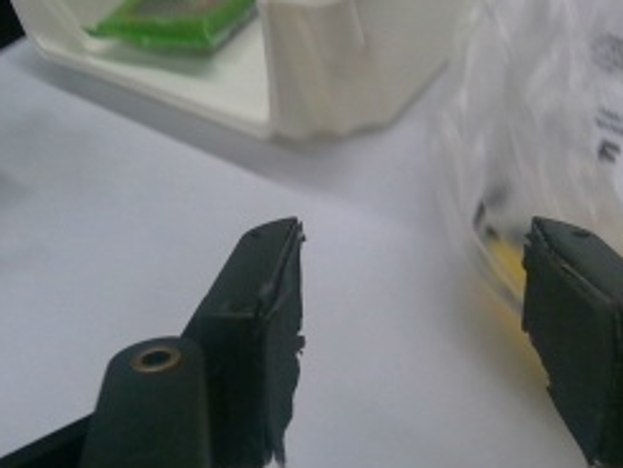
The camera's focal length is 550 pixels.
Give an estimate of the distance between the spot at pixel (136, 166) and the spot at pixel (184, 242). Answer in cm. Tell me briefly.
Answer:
7.0 centimeters or so.
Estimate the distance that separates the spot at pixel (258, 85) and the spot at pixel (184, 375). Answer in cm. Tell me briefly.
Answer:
They're about 27.0 centimeters apart.
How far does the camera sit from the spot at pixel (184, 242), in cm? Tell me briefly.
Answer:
25.7 centimeters, roughly.
